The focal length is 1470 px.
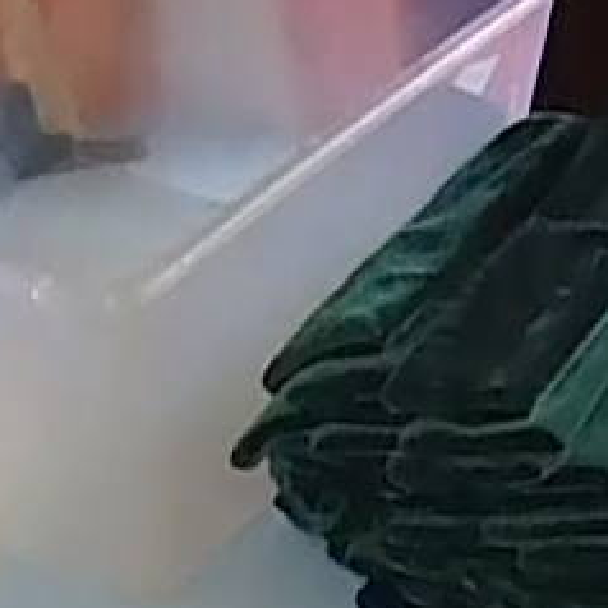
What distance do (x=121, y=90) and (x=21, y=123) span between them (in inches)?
2.18

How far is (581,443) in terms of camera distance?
1.385ft

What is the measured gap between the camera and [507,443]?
42.3 cm

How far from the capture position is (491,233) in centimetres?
49.2

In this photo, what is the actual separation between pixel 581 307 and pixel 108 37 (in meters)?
0.37

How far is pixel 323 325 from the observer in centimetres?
45.6

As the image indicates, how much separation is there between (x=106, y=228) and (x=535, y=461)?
0.36m

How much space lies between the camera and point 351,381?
0.45 metres

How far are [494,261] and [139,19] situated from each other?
32.7 cm

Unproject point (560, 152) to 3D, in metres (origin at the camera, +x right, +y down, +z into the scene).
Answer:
(0.089, -0.052, 0.529)

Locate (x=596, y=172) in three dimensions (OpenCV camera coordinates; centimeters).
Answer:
(9.8, -4.4, 51.3)

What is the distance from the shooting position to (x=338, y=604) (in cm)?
48.2

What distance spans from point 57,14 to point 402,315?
354mm

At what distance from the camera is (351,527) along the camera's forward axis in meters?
0.49

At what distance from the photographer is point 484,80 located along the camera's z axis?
57.7 centimetres

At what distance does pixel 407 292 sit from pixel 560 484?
8.1 cm

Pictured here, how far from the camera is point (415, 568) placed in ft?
1.54

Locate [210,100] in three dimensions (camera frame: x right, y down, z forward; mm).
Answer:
(-48, -102, 755)
